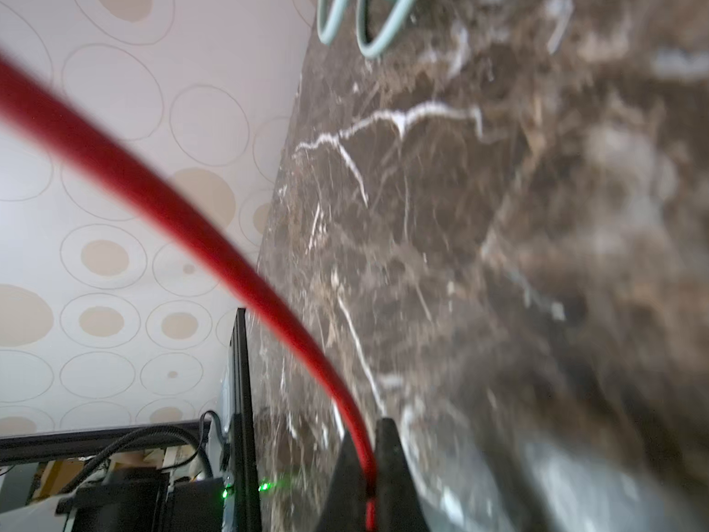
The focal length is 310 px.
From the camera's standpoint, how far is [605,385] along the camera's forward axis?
67mm

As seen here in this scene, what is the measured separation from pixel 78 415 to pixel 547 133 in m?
0.815

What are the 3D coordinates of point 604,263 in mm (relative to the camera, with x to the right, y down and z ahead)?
(60, 0, 70)

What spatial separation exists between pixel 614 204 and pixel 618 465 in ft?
0.180

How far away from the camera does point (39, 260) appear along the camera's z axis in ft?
1.536

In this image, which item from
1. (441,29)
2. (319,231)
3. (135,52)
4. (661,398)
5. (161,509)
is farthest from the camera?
(135,52)

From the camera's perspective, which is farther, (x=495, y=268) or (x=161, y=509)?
(x=161, y=509)

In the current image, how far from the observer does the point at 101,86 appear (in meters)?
0.406

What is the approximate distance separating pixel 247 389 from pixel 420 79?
0.420m

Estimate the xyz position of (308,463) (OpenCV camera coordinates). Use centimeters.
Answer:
(-3.0, 12.4, 20.9)

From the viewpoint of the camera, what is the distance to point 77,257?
0.482m

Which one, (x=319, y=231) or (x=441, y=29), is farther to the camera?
(x=319, y=231)

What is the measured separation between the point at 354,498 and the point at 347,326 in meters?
0.122

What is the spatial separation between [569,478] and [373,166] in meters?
0.159

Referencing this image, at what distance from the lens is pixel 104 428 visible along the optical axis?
2.048 ft

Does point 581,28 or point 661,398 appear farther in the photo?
point 581,28

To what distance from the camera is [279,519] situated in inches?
9.61

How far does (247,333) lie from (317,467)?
326 mm

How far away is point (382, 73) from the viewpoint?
0.627 ft

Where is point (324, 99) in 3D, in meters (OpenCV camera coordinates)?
(-0.028, -0.152, 0.298)

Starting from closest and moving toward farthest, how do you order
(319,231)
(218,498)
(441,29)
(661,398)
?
(661,398), (441,29), (319,231), (218,498)

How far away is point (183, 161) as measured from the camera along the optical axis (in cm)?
47.1

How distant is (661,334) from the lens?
0.195ft
